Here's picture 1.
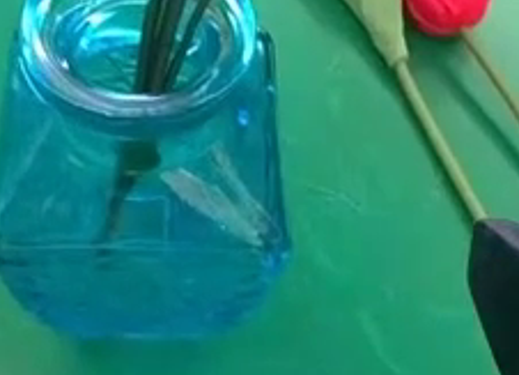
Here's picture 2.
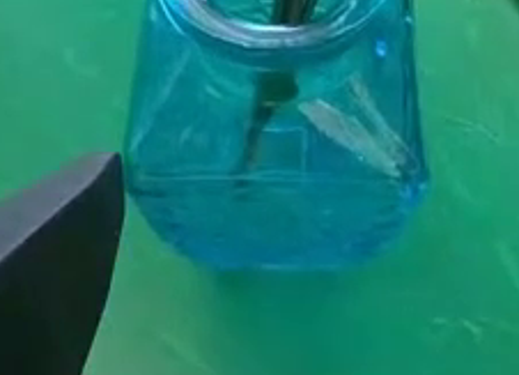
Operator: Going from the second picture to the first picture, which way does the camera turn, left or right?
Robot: right
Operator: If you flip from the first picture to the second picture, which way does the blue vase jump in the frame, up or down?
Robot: up
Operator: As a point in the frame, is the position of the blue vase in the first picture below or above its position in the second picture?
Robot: below
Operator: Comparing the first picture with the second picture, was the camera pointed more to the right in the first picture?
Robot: yes
